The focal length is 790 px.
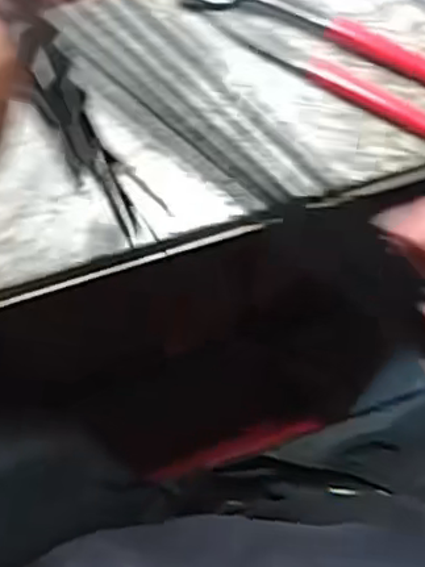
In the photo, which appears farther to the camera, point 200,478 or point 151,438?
point 151,438

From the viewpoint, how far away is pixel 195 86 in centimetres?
43.7

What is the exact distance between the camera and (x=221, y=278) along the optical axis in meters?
0.82

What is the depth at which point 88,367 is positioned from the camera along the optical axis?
80.5 centimetres

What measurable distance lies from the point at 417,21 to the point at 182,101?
13.9cm

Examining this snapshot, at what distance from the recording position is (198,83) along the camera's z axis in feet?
1.43

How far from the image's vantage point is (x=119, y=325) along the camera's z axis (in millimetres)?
806

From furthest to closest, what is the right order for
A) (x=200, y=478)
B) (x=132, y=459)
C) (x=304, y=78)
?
(x=132, y=459) → (x=200, y=478) → (x=304, y=78)

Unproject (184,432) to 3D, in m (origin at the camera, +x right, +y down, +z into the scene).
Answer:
(-0.029, 0.154, 0.841)

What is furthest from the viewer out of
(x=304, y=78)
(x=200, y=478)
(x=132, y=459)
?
(x=132, y=459)

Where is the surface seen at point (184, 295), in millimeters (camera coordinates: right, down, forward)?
(-29, 11, 821)

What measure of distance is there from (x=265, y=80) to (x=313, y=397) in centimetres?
47.7

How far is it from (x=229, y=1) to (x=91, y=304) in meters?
0.43

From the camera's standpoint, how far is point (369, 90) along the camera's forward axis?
1.364 feet

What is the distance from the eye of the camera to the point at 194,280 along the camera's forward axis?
0.82m

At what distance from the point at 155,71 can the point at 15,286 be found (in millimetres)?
142

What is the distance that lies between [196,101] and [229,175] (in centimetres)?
4.6

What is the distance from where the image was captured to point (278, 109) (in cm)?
43.6

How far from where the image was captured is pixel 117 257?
0.41 m

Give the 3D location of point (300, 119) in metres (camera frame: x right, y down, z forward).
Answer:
(0.049, -0.092, 0.434)

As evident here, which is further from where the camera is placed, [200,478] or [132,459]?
[132,459]

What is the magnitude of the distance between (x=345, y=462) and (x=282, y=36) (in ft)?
0.95
